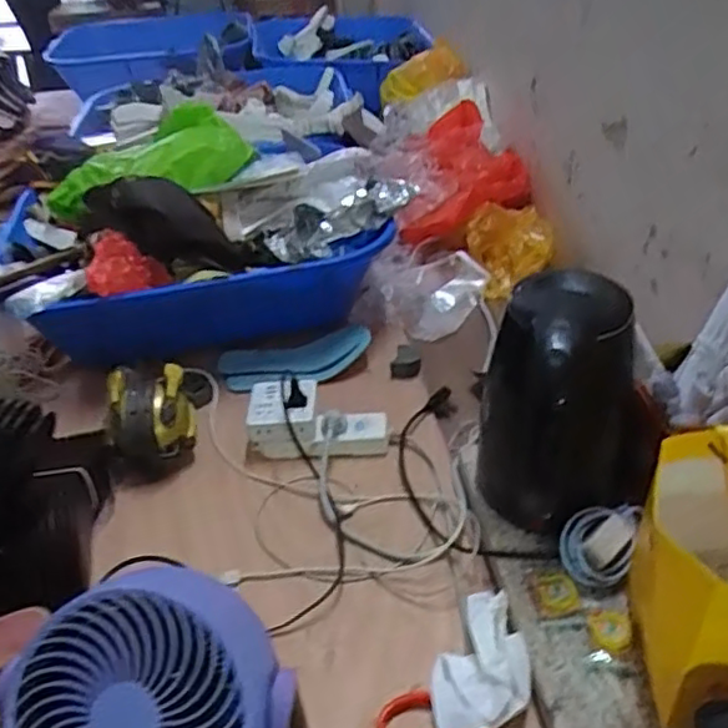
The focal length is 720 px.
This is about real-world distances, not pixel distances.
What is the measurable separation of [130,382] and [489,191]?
749 millimetres

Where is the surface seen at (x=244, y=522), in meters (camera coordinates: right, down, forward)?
(-0.139, 0.186, 0.846)

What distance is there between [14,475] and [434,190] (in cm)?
89.1

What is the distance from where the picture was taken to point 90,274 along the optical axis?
36.05 inches

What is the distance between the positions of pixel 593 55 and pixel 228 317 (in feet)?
2.185

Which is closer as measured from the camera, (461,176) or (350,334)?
(350,334)

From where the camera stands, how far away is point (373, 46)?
2.105 m

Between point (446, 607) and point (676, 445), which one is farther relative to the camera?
point (446, 607)

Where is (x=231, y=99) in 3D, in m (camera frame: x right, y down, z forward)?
(-0.306, -0.610, 1.668)

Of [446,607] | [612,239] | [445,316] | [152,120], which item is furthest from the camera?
[152,120]

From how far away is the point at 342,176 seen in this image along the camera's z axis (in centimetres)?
117.7

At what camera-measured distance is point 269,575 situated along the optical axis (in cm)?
78.4

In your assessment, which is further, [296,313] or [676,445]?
[296,313]

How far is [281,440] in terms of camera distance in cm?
91.4

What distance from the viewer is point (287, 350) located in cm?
110.6

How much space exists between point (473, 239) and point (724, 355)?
59.7 centimetres

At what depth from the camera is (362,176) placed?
1.101m

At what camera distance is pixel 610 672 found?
24.99 inches

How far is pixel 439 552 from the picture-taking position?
77.9 centimetres

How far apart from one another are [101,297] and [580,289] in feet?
1.958

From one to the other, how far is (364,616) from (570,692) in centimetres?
21.0

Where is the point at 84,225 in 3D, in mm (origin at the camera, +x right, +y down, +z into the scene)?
(-442, -220, 1145)

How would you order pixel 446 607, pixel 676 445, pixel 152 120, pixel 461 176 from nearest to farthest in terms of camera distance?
pixel 676 445, pixel 446 607, pixel 461 176, pixel 152 120
